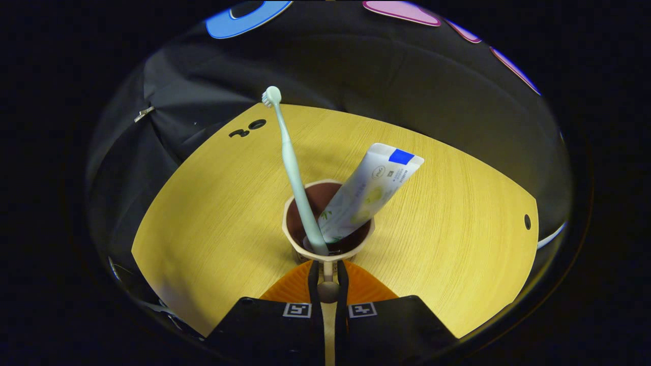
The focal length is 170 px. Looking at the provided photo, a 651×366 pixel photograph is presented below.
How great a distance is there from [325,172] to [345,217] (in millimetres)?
181

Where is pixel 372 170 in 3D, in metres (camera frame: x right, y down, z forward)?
(0.027, -0.011, 0.095)

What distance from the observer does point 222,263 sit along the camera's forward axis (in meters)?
0.200

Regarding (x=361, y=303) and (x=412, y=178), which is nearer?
(x=361, y=303)

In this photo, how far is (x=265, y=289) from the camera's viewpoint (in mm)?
178

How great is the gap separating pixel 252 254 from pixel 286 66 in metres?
0.469

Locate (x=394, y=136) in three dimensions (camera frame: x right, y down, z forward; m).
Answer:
(0.161, -0.135, 0.344)

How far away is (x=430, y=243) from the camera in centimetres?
20.2

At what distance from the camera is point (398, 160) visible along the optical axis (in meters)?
0.091

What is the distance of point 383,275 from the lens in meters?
0.183

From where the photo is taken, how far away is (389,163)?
9.1cm

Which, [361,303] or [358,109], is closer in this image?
[361,303]

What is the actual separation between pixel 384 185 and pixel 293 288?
3.88 inches

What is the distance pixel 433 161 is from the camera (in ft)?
0.961

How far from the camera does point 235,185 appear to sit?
291 mm

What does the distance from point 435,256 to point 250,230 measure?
29.6cm

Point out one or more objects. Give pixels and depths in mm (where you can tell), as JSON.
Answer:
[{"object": "beige cup", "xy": [307, 252]}, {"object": "pale green toothbrush", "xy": [294, 173], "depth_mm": 137}, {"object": "white toothpaste tube", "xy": [368, 193], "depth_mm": 104}]

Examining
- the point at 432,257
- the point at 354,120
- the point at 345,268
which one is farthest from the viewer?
the point at 354,120
